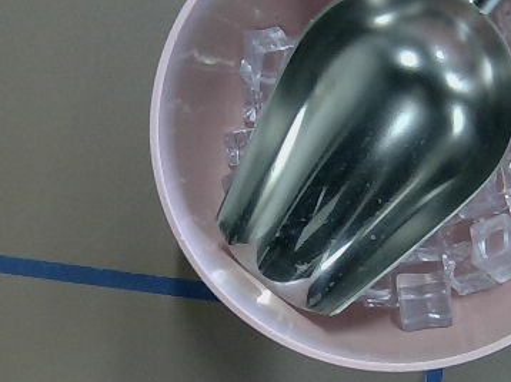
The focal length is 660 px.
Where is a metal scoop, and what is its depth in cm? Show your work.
Location: (388, 114)
Edges: (295, 52), (500, 158)
Apparent span = sqrt((500 - 295)^2 + (158 - 52)^2) = 231 px
Actual span: about 9.7 cm
Distance from the camera = focal length * actual span / apparent span = 660 * 9.7 / 231 = 27.7 cm
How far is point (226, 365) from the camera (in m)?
0.368
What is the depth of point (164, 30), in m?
0.371
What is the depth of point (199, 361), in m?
0.368
